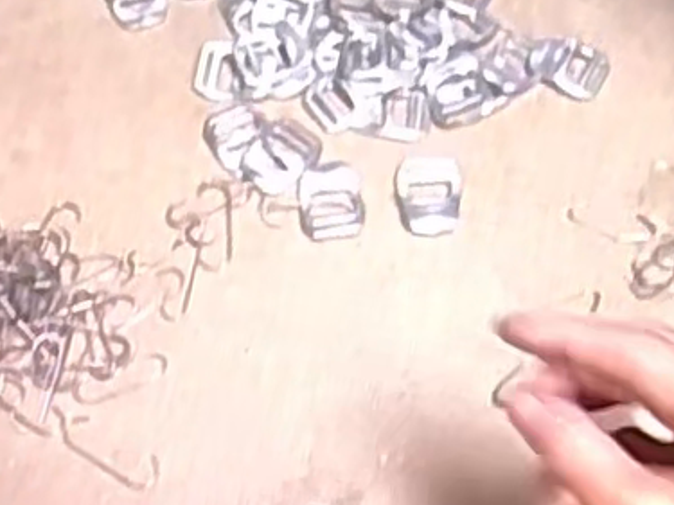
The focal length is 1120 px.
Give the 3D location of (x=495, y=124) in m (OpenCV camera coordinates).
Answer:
(0.077, -0.062, 0.546)

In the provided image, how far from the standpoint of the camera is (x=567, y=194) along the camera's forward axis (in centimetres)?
52.8

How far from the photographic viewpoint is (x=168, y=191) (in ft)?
1.75

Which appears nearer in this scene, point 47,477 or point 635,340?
point 635,340

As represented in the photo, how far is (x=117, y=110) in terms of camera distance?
559mm

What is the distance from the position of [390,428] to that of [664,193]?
0.577ft

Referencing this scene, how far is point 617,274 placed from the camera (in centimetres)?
50.7

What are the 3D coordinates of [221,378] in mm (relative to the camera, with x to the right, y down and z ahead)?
(-50, 55, 488)

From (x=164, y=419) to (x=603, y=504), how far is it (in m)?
0.23

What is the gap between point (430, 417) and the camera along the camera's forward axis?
470mm

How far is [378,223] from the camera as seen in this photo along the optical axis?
523mm

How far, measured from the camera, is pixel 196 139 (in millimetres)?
547

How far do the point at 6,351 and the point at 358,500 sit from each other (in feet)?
0.55

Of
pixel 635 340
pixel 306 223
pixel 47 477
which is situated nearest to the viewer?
pixel 635 340

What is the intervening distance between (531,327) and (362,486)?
0.16 meters

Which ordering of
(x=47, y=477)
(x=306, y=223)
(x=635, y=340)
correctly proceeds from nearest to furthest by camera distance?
(x=635, y=340) → (x=47, y=477) → (x=306, y=223)

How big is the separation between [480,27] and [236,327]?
20.5 cm

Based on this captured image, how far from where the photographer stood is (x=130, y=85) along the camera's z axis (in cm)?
56.6

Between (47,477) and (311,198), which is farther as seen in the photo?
(311,198)

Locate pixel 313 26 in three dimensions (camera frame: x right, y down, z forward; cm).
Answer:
(-1.2, -11.4, 57.0)

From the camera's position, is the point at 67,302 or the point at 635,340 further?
the point at 67,302

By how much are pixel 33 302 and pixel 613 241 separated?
0.26 metres

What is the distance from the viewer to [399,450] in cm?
46.5
